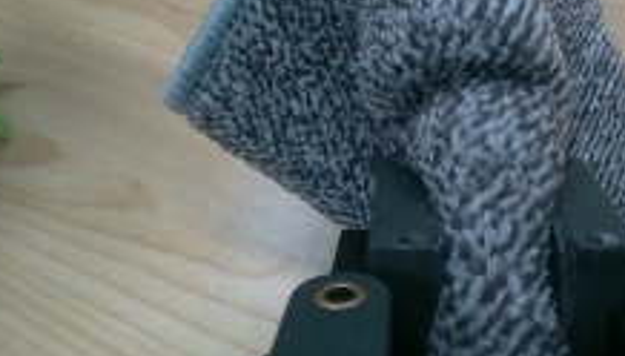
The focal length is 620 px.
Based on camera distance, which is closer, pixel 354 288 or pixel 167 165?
pixel 354 288

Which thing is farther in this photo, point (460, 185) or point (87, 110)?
point (87, 110)

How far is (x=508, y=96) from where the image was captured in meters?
0.08

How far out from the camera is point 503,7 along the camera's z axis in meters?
0.08

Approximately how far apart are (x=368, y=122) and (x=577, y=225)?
0.04 metres

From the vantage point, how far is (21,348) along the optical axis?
0.17m

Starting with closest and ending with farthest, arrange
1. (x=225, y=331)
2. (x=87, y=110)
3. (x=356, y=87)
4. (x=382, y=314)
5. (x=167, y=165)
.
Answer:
(x=382, y=314) → (x=356, y=87) → (x=225, y=331) → (x=167, y=165) → (x=87, y=110)

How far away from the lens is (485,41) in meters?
0.08

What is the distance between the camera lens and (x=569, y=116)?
8.5 cm

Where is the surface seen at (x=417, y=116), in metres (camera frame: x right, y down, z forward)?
(0.015, -0.009, 0.087)

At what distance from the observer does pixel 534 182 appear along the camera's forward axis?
0.08m

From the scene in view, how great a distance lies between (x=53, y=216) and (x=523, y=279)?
143mm

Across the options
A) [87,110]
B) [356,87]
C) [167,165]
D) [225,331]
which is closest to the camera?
[356,87]

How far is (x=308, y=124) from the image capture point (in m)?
0.10

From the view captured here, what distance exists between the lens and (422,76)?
84mm

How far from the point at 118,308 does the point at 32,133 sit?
0.227ft

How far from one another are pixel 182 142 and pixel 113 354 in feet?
0.19

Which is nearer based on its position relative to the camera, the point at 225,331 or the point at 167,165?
the point at 225,331

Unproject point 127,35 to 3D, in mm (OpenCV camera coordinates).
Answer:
(-57, -45, 208)

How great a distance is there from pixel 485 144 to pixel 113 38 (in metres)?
0.16

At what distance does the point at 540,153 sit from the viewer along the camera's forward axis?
7.9cm

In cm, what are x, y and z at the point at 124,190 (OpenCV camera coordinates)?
(-4.9, 0.3, 17.7)
